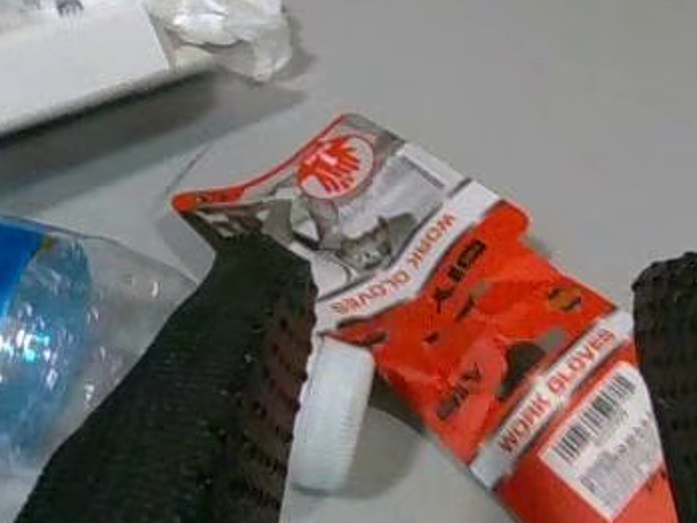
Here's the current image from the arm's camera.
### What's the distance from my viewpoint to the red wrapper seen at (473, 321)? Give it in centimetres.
From the lens, the red wrapper seen at (473, 321) is about 19.6cm away.

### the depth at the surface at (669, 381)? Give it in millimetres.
Measured from the camera, the surface at (669, 381) is 91mm away.

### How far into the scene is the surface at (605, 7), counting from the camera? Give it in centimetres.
The z-distance from the camera to the surface at (605, 7) is 32.9cm.

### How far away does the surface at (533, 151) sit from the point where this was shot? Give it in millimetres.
In this image, the depth of the surface at (533, 151) is roughly 262mm.

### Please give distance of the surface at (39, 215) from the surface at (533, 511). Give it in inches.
distance from the surface at (39, 215) to the surface at (533, 511) is roughly 6.5in

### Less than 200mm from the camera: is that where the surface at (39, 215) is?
No.

